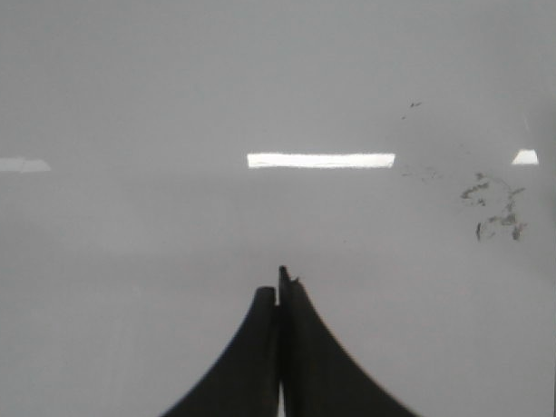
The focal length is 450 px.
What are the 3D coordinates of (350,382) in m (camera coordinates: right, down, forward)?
(0.011, 0.028, 0.072)

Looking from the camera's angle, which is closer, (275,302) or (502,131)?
(275,302)

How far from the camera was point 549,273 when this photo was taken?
381 millimetres

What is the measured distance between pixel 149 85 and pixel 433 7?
0.243m

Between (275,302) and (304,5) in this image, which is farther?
(304,5)

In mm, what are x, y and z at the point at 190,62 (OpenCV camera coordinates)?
(-74, -122, 372)

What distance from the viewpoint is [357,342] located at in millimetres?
390

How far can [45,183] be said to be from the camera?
0.383m

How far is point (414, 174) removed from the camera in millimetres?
376

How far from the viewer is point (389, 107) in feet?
1.219

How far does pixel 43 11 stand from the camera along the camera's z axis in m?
0.370

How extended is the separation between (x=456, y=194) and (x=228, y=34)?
23.3 centimetres

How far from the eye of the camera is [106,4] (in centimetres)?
36.9

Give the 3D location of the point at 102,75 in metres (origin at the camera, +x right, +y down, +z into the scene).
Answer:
(-0.147, -0.111, 0.374)

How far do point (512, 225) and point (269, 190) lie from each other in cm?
20.5

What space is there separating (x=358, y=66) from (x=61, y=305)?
1.067 feet

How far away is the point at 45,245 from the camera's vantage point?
1.272ft

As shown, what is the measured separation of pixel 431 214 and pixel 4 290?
0.372 metres

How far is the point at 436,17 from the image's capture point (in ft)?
1.198

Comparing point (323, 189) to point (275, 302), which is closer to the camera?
point (275, 302)

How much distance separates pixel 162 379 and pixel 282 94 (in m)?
0.266
